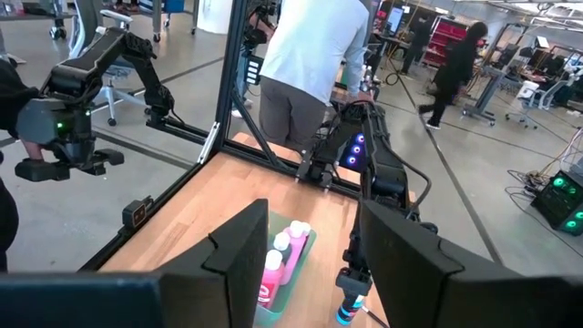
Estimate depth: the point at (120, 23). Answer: 2.60 metres.
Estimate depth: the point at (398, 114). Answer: 4.87 metres.
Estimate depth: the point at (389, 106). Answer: 5.06 metres.
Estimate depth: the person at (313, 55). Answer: 1.57 metres.
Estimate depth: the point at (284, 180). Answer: 1.01 metres.
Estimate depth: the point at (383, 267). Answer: 0.09 metres.
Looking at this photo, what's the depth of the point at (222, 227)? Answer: 0.08 metres.
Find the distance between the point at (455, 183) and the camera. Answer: 3.24 metres.
